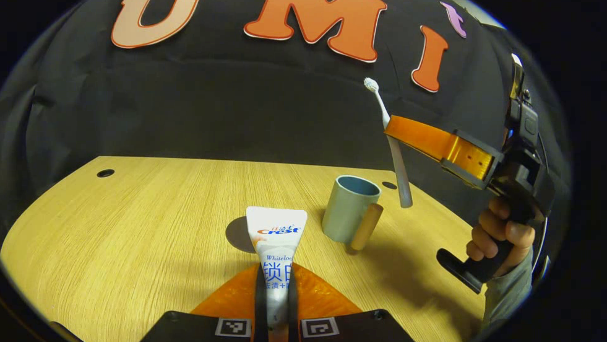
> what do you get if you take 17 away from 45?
45 minus 17 is 28.
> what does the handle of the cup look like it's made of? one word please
wood
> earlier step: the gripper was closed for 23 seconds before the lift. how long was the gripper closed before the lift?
it was closed for 23 seconds.
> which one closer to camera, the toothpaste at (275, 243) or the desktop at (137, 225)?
the toothpaste
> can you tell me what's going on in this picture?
one gripper holds a tube of crest toothpaste while a hand-held gripper on the right holds a toothbrush, with a cup on the table between them.
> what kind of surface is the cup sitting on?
it's on a light wood-look table.
